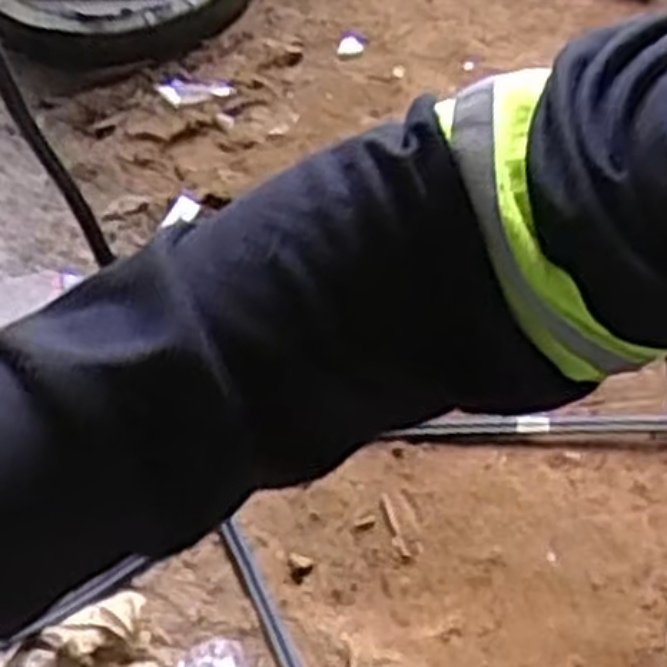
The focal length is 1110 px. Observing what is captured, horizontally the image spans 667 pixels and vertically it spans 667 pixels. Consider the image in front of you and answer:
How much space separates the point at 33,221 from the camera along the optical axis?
3.276 ft

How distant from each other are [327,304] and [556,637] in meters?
0.449

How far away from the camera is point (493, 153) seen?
0.338 m

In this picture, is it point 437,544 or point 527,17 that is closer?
point 437,544

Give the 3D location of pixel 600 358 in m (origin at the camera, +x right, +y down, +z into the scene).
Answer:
(0.085, 0.008, 0.349)

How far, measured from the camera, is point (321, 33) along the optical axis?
1.099 meters

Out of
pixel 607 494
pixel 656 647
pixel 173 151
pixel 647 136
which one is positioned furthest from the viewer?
pixel 173 151

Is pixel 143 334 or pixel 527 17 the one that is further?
pixel 527 17

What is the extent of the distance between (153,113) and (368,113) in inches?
8.10

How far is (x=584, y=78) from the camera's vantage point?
0.336m

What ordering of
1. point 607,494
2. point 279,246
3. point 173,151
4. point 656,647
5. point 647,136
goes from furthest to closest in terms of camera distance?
1. point 173,151
2. point 607,494
3. point 656,647
4. point 279,246
5. point 647,136

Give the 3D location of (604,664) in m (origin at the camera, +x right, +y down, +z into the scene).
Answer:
(0.171, 0.208, 0.700)

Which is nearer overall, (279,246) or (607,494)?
(279,246)

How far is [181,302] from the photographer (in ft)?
1.084

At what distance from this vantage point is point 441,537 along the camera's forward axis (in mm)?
782

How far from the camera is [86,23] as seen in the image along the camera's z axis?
1091 mm

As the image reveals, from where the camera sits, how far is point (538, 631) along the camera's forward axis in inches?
28.34

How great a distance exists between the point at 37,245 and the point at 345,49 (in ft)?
1.143

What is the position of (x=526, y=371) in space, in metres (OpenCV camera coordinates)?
(0.064, 0.013, 0.367)

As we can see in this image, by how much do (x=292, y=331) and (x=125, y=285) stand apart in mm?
52

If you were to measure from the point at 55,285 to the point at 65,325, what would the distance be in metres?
0.635

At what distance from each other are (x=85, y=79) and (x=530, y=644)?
2.308ft

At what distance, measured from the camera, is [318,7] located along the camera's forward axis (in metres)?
1.114
